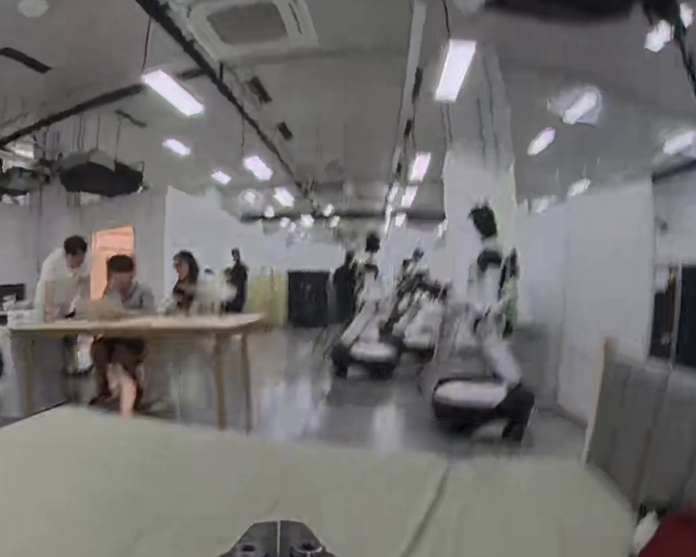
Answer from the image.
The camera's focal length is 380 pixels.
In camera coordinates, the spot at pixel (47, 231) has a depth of 6.27 metres.
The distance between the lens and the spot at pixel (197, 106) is 4.55 metres.
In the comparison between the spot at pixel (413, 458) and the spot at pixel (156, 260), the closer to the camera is the spot at pixel (413, 458).
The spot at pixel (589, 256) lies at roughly 2.69 metres from the camera.
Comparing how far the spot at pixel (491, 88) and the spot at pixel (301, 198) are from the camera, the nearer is the spot at pixel (491, 88).
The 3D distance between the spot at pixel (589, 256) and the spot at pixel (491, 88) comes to 4.41 metres.
